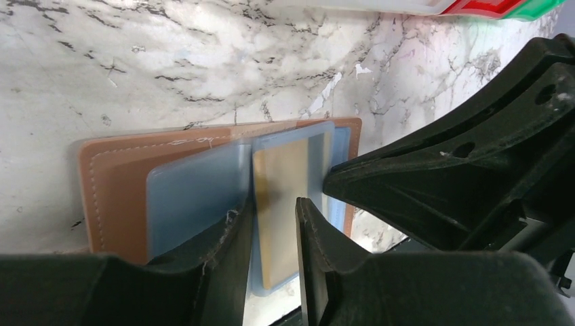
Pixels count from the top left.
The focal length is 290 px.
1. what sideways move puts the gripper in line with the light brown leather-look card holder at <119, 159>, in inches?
For the light brown leather-look card holder at <119, 159>: 2.2 in left.
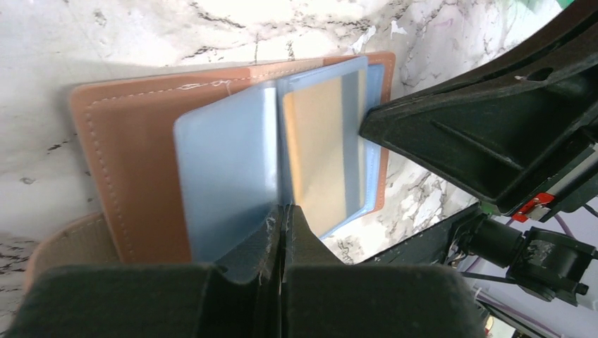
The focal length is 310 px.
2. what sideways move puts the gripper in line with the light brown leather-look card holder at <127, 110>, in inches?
For the light brown leather-look card holder at <127, 110>: 1.8 in left.
